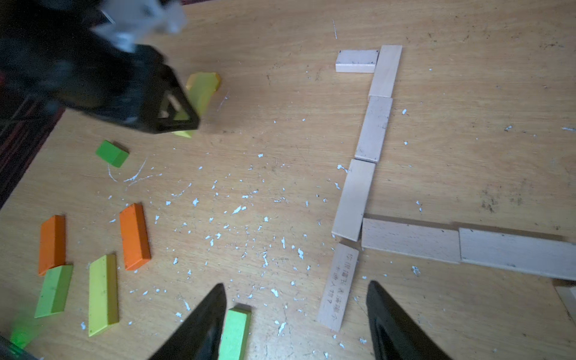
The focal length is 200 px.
Q: What's the overall length of the head block near (x=357, y=61)? Give it in m. No need to be exact. Digits only.
A: 0.06
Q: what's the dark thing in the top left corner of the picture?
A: a black robot gripper
Q: I'd like to know which is nearer the camera: the lettered leg near (x=337, y=287) or the head block near (x=357, y=61).
A: lettered leg
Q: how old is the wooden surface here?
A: can't tell from a photo
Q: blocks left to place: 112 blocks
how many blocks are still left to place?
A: there are 112 blocks left to place.
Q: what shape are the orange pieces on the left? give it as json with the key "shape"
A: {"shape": "rectangular"}
